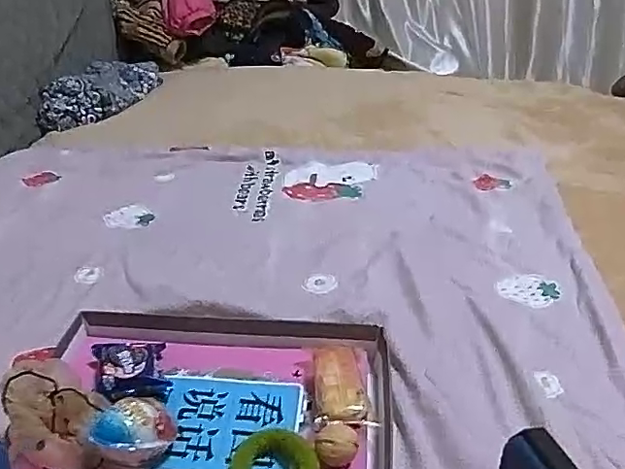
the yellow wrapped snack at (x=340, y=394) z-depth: 18.8 inches.
